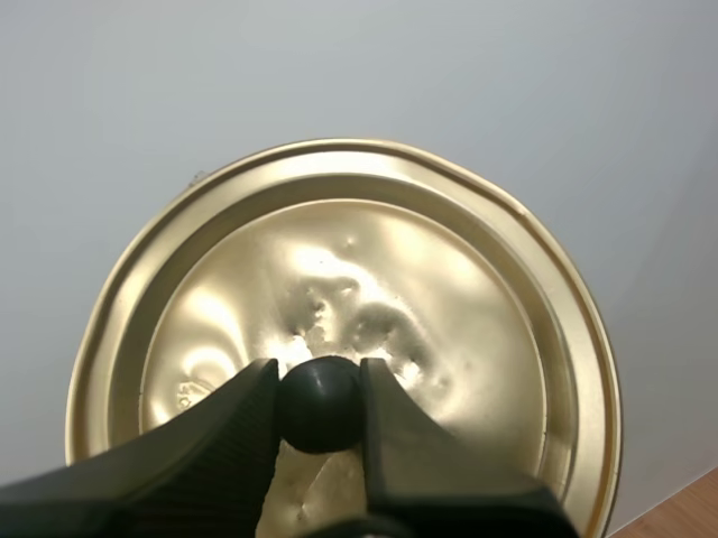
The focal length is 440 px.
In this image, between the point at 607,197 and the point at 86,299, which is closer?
the point at 86,299

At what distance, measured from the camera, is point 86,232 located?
315mm

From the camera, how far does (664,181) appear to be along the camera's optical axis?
1.320 feet

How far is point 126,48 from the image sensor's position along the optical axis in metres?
0.293

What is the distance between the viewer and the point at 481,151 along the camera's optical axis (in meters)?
0.357

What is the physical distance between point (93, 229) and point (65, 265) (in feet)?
0.115

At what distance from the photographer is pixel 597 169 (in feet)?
1.261

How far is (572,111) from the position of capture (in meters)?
0.363

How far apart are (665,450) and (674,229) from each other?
281 mm

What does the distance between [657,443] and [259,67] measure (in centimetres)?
58.5

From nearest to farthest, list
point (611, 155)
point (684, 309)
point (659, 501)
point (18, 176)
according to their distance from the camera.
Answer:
point (18, 176) < point (611, 155) < point (684, 309) < point (659, 501)

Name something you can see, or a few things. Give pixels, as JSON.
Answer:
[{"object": "gold lid", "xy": [342, 325]}]

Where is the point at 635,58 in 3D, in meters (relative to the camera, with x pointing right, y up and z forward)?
(0.225, 0.174, 0.361)

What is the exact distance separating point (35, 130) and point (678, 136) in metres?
0.519

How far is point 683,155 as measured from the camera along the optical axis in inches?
15.69

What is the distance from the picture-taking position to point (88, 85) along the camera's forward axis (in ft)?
0.966

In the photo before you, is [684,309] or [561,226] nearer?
[561,226]

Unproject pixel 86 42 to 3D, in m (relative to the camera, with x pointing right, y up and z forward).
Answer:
(-0.187, 0.150, 0.289)
